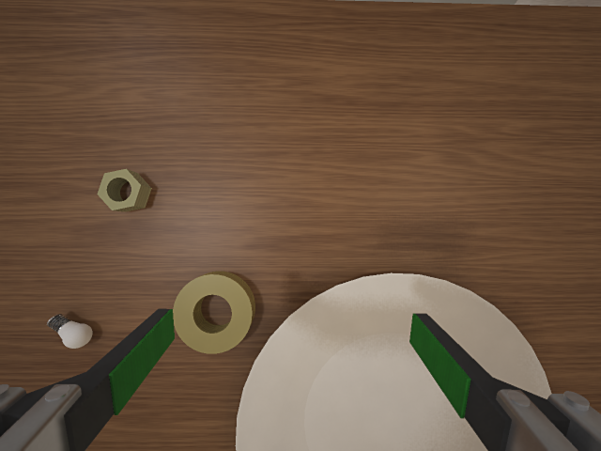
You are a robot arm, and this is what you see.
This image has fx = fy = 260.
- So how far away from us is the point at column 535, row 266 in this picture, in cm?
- About 24.5 centimeters
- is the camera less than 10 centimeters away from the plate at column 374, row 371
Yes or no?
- No
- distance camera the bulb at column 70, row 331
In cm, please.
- About 21.7 centimeters
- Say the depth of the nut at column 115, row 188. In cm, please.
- About 23.0 centimeters
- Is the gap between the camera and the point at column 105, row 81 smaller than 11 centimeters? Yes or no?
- No
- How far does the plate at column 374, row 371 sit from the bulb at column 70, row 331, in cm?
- About 26.0 centimeters
